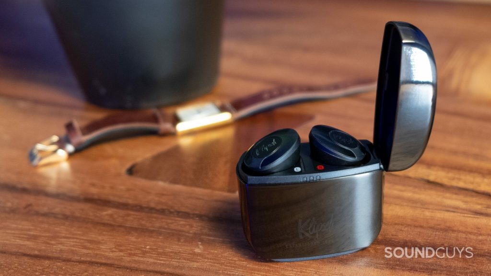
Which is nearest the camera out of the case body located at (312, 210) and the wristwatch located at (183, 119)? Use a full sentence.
In the depth comparison of the case body located at (312, 210) and the wristwatch located at (183, 119), the closer one is the case body.
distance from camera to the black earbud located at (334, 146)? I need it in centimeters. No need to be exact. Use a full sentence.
The black earbud located at (334, 146) is at a depth of 22 cm.
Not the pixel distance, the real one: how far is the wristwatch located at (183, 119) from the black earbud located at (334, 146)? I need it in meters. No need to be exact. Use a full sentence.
The Euclidean distance from the wristwatch located at (183, 119) to the black earbud located at (334, 146) measures 0.12 m.
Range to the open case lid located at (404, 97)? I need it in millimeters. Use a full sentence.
In this image, the depth of the open case lid located at (404, 97) is roughly 219 mm.
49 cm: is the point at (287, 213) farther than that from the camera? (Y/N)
N
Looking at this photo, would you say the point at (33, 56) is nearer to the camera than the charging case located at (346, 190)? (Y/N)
N
